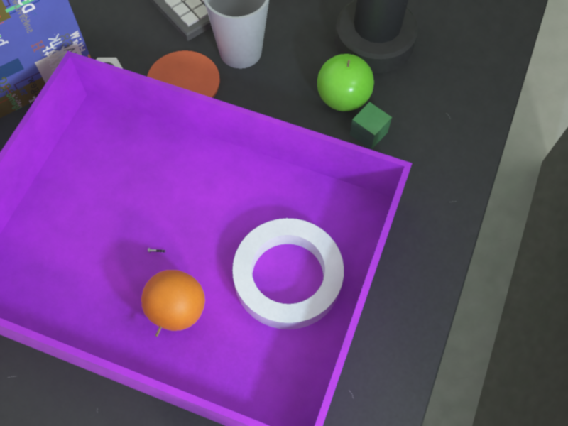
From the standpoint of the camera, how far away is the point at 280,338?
0.663m

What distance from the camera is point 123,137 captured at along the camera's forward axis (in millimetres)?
765

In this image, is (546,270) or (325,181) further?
(546,270)

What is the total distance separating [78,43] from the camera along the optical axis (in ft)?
2.486

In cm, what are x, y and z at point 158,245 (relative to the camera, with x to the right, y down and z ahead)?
(-13.6, 3.5, 70.6)

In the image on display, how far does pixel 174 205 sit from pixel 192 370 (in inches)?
7.32

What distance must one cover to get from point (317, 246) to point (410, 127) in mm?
204

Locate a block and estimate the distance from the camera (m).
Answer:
(370, 126), 0.741 m

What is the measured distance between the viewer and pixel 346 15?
0.808 m

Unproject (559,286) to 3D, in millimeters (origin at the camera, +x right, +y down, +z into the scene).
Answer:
(459, 122, 1083)

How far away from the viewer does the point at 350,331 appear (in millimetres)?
594

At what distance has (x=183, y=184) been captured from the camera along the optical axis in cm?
73.8

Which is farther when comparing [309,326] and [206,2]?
[206,2]

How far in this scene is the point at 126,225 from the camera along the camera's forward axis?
0.716m

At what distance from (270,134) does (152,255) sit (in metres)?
0.183

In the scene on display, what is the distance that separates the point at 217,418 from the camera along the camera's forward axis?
23.60 inches

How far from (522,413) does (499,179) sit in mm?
690
